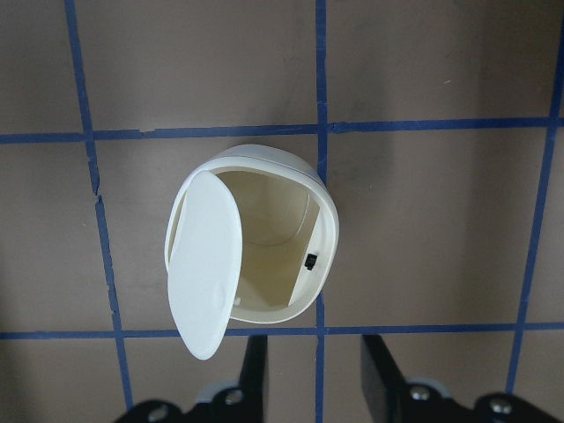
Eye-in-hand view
Left or right: where is the lid relative to the jaws?
=> left
The lid: how far in front of the fingers, along the direction the hand points in inches? Number only.
=> 4
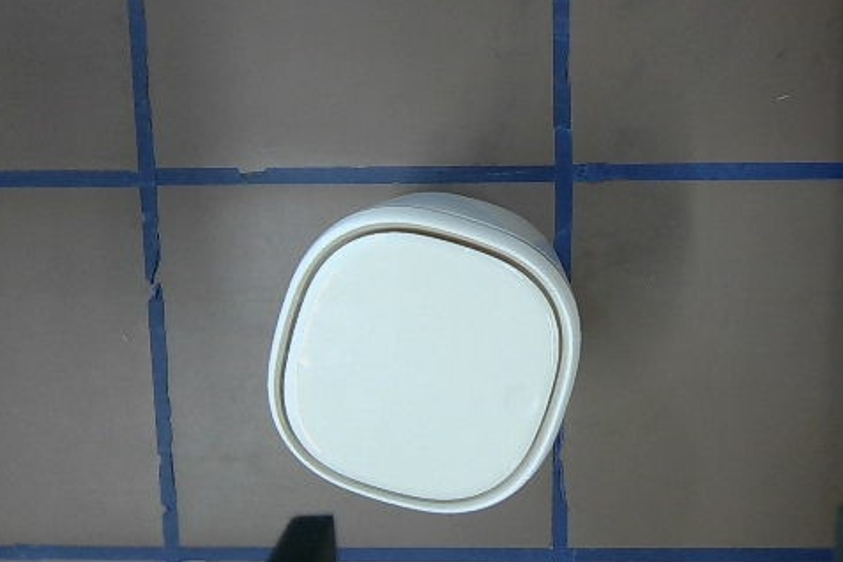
Left or right: where is the lid relative to the jaws?
=> left
The lid: how far in front of the fingers, along the direction the hand points in inches? Number only.
=> 8
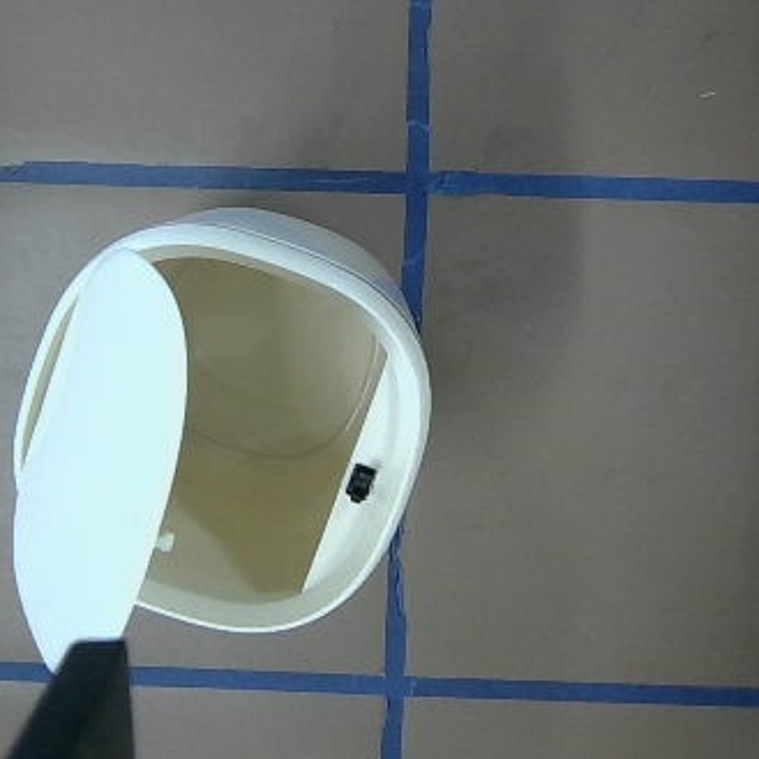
Left or right: where is the lid relative to the jaws?
=> left
The lid: how far in front of the fingers, along the direction the hand points in inches? Number only.
=> 5
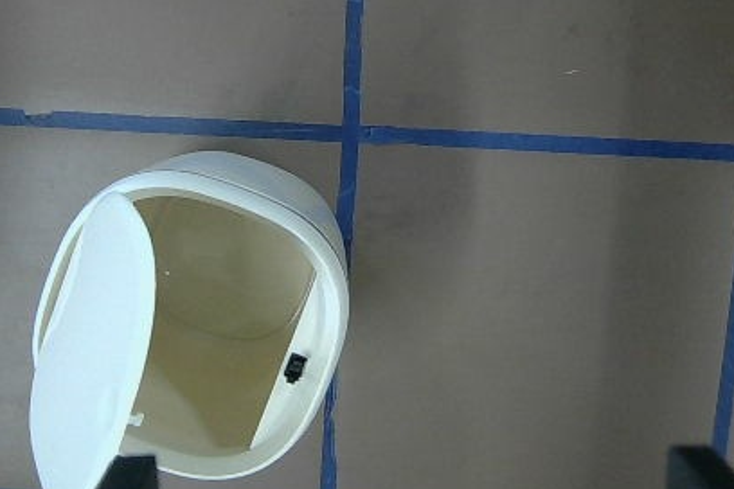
Left or right: where is the lid relative to the jaws?
=> left
The lid: how far in front of the fingers, along the direction the hand points in inches? Number only.
=> 6
